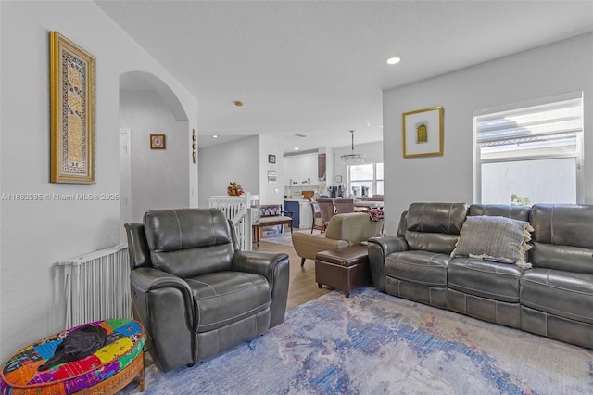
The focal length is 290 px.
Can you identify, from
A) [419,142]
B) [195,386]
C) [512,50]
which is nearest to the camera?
[195,386]

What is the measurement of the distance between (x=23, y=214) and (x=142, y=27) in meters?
1.86

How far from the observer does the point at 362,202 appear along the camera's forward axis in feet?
25.4

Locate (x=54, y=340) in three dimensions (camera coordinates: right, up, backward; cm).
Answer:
(-129, -76, -153)

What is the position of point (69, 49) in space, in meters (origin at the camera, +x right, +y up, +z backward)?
(-1.52, 0.99, -1.93)

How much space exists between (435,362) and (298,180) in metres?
8.96

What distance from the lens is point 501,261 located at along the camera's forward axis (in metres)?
2.57

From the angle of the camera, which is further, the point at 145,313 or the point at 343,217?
the point at 343,217

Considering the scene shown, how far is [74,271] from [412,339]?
243 centimetres

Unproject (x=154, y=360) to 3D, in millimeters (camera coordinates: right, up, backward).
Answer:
(-933, -1066, -1888)

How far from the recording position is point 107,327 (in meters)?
1.66

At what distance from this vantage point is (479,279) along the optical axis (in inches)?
97.0

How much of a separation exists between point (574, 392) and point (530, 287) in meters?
0.78

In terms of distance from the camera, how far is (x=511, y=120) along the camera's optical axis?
3.36 metres

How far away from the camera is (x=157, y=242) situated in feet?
7.50

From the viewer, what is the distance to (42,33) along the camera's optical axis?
1.77m

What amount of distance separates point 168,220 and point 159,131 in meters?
2.38

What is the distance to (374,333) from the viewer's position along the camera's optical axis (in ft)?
7.52

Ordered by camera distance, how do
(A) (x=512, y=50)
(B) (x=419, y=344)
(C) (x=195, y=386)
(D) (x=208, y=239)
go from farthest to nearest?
1. (A) (x=512, y=50)
2. (D) (x=208, y=239)
3. (B) (x=419, y=344)
4. (C) (x=195, y=386)

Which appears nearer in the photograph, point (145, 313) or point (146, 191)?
point (145, 313)

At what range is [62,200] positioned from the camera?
192 cm

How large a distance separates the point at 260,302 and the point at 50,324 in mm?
1328
